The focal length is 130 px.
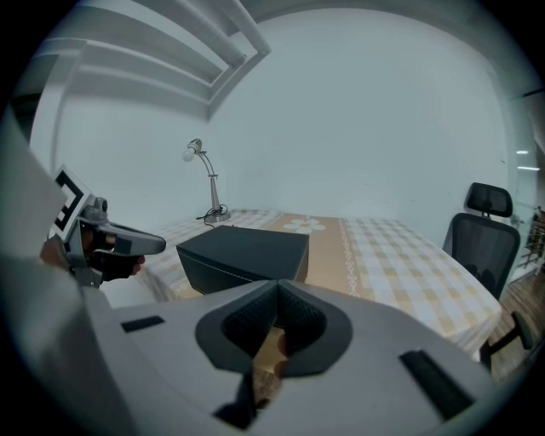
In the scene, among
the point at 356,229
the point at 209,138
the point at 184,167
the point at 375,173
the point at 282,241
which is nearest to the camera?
the point at 282,241

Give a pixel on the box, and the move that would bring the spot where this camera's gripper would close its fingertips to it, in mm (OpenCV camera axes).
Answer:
(243,249), offset (-41, -8, 70)

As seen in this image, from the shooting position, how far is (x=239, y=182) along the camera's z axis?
0.80 meters

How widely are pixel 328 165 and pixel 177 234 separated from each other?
781 mm

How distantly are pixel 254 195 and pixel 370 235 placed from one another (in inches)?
25.62

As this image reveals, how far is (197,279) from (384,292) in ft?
1.08

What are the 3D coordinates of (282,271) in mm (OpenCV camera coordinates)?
(6, 57, 132)

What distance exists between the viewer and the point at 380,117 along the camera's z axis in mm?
430

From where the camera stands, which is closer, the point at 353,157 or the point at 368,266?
the point at 368,266

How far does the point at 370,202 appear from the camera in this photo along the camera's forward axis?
56.4 centimetres

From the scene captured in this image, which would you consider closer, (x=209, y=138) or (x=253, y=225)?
(x=253, y=225)

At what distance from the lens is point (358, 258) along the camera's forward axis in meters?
0.28

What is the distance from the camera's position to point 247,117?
66.2 cm

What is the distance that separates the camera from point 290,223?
1.884 ft

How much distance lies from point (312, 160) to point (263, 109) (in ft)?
1.40

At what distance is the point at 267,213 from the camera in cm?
74.3

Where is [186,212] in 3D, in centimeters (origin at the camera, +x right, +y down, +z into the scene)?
(-57.4, -3.9, 72.1)

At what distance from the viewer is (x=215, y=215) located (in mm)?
653
